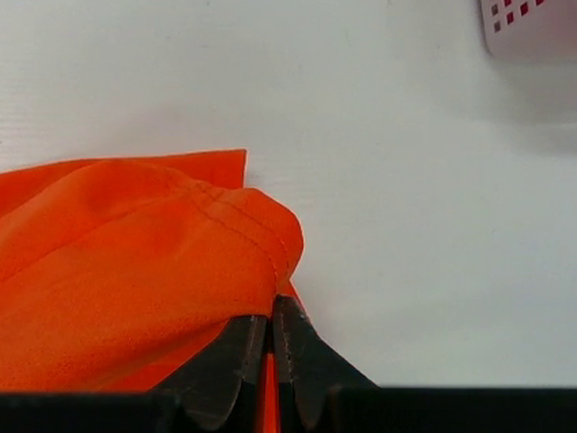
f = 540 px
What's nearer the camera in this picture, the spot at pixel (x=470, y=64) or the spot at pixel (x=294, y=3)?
The spot at pixel (x=294, y=3).
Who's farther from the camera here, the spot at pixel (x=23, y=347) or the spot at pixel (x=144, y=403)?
The spot at pixel (x=23, y=347).
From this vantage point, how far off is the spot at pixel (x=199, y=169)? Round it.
26 cm.
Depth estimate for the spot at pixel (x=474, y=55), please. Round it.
35 cm.
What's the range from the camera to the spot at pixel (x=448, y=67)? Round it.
34 cm.
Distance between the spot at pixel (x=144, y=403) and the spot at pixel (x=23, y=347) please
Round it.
16 cm.
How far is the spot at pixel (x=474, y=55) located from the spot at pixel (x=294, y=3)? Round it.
13 cm.
